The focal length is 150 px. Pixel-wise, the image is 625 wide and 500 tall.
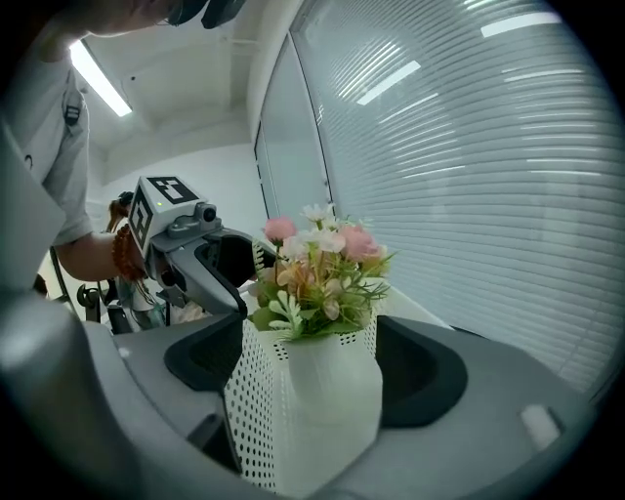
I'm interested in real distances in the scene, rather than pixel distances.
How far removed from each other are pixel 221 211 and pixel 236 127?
61.22 inches

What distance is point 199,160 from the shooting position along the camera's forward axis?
6.346 ft

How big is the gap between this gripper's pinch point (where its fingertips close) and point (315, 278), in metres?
0.03

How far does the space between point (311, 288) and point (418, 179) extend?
1.404ft

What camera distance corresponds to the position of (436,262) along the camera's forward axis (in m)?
0.35

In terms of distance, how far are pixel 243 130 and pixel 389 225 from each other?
116.42 inches

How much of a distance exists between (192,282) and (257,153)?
103.23 inches

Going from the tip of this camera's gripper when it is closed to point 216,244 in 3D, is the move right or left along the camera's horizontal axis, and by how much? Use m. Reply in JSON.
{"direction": "left", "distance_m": 0.112}

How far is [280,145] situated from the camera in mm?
1098

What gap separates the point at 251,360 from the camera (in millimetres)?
230

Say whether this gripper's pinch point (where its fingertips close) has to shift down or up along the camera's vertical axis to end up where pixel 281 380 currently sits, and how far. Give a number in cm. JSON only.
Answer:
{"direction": "down", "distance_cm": 26.3}

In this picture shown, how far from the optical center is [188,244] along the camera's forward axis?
131mm

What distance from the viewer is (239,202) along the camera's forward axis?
2.29 m

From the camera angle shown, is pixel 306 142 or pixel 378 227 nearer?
pixel 378 227

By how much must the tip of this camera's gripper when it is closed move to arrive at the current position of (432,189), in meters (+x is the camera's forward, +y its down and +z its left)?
(0.201, -0.198, -0.321)

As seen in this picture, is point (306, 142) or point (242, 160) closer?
point (306, 142)

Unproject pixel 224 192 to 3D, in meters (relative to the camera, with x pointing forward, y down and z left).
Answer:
(2.176, -0.877, 1.448)

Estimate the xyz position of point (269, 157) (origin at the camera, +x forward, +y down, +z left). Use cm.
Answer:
(148.1, -98.5, 47.3)

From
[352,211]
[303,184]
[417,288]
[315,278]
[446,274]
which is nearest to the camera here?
[315,278]

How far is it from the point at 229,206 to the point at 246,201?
11.44 inches

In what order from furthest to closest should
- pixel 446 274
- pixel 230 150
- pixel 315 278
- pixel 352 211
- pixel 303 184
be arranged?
pixel 230 150, pixel 303 184, pixel 352 211, pixel 446 274, pixel 315 278

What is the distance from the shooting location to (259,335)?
0.27 metres

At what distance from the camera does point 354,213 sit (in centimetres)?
60.1

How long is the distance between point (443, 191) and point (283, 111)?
1.18m

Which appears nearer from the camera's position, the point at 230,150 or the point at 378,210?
the point at 378,210

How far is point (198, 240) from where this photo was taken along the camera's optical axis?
144 millimetres

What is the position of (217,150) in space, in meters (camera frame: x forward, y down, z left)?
(2.013, -1.615, 1.601)
